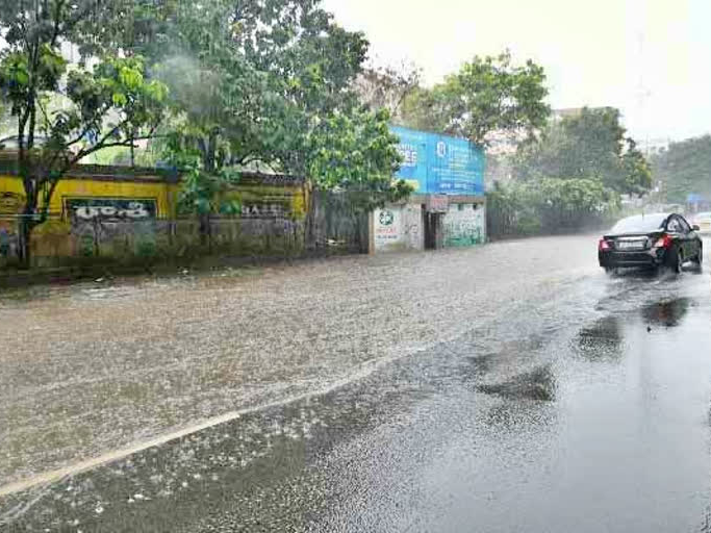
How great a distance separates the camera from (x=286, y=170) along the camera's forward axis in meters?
22.9

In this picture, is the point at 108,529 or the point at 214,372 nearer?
the point at 108,529

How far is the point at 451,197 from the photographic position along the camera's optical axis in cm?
3311

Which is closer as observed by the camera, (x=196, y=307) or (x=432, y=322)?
(x=432, y=322)

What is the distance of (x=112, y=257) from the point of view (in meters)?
17.1

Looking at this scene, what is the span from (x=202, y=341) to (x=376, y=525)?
5247 mm

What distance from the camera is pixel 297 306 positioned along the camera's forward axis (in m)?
11.1

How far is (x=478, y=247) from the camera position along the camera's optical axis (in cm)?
3099

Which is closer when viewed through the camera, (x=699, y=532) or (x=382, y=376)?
(x=699, y=532)

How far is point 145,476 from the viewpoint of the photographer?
380 centimetres

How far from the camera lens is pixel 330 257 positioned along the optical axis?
2428cm

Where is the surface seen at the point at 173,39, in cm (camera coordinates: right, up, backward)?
(-504, 630, -1753)

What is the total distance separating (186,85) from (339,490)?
1527cm

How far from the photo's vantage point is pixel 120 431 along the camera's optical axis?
4645 millimetres

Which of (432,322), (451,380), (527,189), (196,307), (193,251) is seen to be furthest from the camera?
(527,189)

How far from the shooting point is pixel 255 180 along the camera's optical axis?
75.0ft

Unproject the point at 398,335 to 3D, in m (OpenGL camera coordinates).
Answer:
(0.55, -0.89, -8.20)

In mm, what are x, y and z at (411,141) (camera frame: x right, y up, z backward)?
(2617, 5844, -29716)

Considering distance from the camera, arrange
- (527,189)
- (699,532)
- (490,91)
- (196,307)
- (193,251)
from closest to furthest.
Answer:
(699,532), (196,307), (193,251), (490,91), (527,189)

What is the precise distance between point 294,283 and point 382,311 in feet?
16.6

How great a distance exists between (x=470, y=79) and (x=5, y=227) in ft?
85.8

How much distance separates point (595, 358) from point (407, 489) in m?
3.88

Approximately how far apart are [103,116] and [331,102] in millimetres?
9723
